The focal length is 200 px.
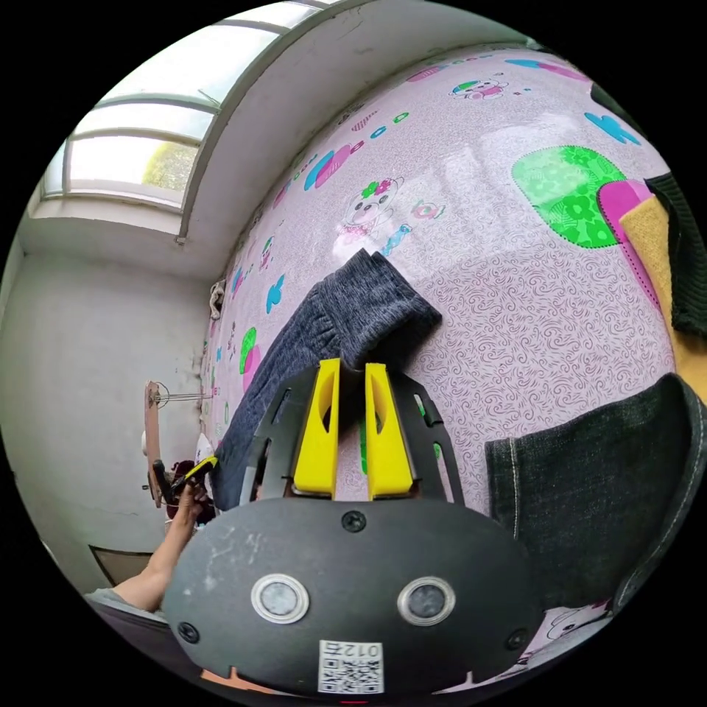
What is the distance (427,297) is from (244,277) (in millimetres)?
1147

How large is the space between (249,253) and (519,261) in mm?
1353

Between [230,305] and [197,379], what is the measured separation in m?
1.382

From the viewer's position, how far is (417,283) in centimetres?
24.6

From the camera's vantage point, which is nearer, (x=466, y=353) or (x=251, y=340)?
(x=466, y=353)

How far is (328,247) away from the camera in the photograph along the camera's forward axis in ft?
1.355

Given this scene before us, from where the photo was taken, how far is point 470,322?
0.197m

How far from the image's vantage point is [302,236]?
0.533m

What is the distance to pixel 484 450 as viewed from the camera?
6.56 inches

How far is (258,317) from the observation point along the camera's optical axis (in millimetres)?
686

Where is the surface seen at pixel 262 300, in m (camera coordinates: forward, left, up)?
(0.679, 0.334, 0.210)

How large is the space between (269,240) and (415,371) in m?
0.909

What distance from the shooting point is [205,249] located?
1578mm

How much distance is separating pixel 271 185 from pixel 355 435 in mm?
1735

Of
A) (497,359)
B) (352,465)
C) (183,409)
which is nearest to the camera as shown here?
(497,359)

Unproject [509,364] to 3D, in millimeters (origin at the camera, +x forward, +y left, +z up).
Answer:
(164, -146, -5)

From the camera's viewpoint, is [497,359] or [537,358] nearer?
[537,358]

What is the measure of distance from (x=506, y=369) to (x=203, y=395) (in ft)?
7.803

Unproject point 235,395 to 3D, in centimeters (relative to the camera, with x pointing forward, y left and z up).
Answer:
(78.1, 51.1, -15.1)

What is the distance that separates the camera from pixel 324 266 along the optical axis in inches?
16.17

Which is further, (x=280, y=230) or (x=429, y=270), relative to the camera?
(x=280, y=230)

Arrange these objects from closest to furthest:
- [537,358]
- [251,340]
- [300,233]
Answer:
[537,358] → [300,233] → [251,340]

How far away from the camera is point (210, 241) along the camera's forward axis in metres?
1.496
